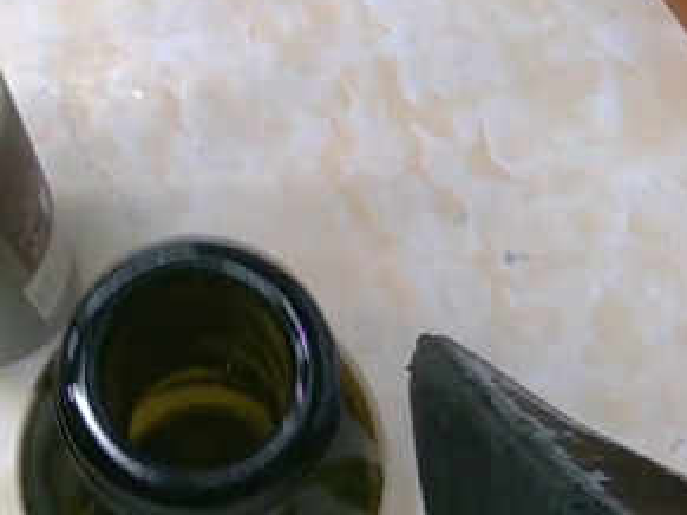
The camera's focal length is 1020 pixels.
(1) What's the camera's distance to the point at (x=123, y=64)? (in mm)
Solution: approx. 415 millimetres
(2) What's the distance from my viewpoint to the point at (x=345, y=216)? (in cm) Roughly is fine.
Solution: approx. 41 centimetres
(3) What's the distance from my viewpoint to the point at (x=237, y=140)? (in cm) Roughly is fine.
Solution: approx. 41 centimetres
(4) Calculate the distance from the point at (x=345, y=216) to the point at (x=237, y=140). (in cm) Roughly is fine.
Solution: approx. 5 centimetres
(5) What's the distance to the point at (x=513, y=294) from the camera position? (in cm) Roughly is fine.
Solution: approx. 41 centimetres
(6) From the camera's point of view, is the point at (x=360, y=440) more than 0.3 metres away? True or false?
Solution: false
